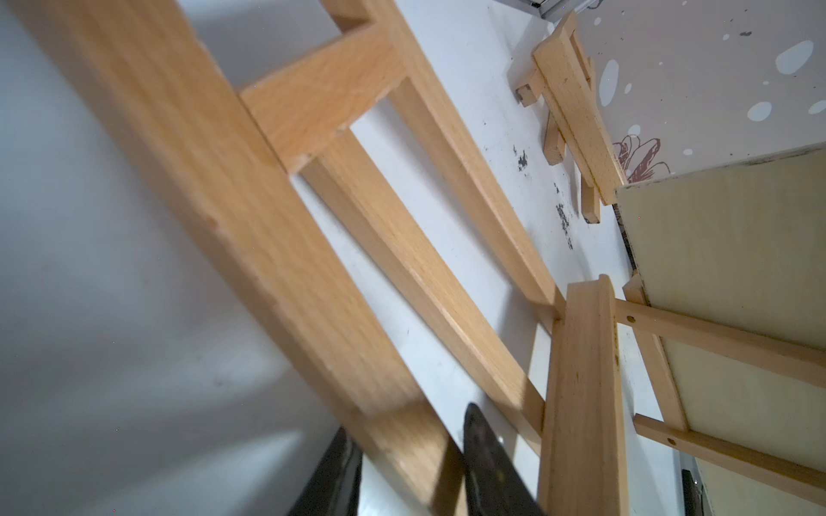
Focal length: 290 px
claw alignment to the plywood board at <727, 228>: 22.4 cm right and 0.9 cm up
the plywood board at <727, 228> forward separation from the jaw tips along the gripper's axis: 12.8 cm
